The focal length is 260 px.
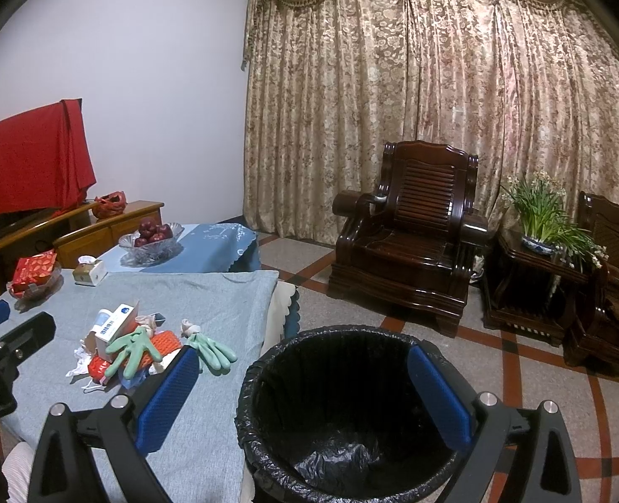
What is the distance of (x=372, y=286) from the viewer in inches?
54.71

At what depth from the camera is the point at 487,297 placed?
4.424 feet

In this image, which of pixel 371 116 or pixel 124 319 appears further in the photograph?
pixel 371 116

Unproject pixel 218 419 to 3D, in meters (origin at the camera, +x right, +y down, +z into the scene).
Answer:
(-0.126, 0.231, 0.285)

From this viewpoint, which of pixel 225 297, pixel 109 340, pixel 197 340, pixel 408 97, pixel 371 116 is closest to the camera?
pixel 109 340

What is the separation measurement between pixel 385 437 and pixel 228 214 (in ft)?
8.57

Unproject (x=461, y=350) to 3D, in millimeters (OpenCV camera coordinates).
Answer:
(780, 485, 1073)

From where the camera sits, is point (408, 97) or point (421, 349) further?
point (408, 97)

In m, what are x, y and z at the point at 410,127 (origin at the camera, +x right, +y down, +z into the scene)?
(0.767, -0.958, 1.698)

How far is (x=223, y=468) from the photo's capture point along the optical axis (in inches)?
8.52

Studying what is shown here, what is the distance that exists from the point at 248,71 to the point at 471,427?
3.21 m

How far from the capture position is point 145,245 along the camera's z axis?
2.376ft

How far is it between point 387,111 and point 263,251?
1.60 meters

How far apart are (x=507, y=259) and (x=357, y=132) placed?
1543 millimetres

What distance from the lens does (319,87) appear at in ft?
6.67

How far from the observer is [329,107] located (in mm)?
2060

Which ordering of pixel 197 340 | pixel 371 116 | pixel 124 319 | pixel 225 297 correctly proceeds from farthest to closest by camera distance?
pixel 371 116, pixel 225 297, pixel 197 340, pixel 124 319

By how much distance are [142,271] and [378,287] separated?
114.1cm

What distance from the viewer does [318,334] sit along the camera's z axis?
0.44 meters

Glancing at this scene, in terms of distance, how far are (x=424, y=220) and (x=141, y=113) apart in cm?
232.0

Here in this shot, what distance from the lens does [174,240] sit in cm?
82.5

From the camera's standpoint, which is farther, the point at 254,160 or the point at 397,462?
the point at 254,160

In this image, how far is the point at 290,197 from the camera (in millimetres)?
2517
